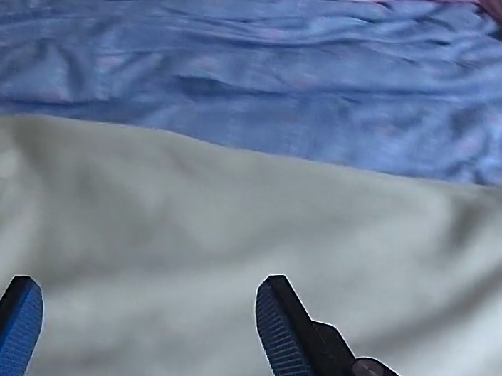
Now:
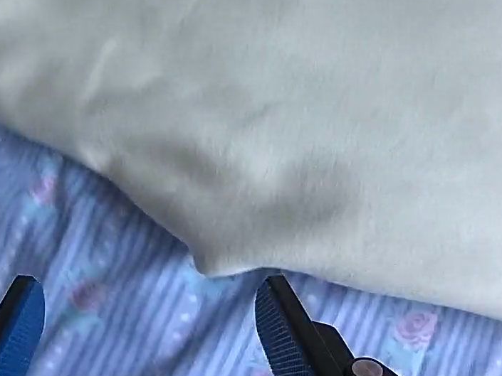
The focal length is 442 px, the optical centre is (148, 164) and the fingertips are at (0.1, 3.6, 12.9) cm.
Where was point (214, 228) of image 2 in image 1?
out of view
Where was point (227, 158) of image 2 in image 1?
out of view
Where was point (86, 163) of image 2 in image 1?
out of view
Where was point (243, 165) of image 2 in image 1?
out of view
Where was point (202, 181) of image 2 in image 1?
out of view
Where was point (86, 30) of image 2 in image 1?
[63, 293]
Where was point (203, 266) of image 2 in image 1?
out of view
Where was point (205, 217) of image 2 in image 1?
out of view
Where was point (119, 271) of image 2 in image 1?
out of view
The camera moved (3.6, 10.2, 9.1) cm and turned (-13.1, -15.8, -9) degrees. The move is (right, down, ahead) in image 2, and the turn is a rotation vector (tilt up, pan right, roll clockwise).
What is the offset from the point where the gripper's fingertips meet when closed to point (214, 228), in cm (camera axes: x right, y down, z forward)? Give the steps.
In image 1: out of view, so can't triangulate
Depth by eye: about 18.1 cm
Right of the camera = (x - centre x) * depth / focal length = (214 - 148) * 18.1 / 442 = 2.7 cm
Down from the camera = (y - centre y) * depth / focal length = (228 - 164) * 18.1 / 442 = 2.6 cm
Offset = (right, down, depth) - fingertips = (2.7, 2.6, 18.1) - (0.1, 3.6, 12.9) = (2.6, -1.0, 5.2) cm
Between the fingers? no
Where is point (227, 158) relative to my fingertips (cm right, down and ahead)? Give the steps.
In image 1: out of view, so can't triangulate
Depth by eye: about 19.6 cm
Right of the camera = (x - centre x) * depth / focal length = (227 - 148) * 19.6 / 442 = 3.5 cm
Down from the camera = (y - centre y) * depth / focal length = (158 - 164) * 19.6 / 442 = -0.3 cm
Offset = (right, down, depth) - fingertips = (3.5, -0.3, 19.6) - (0.1, 3.6, 12.9) = (3.4, -3.9, 6.7) cm
Between the fingers? no
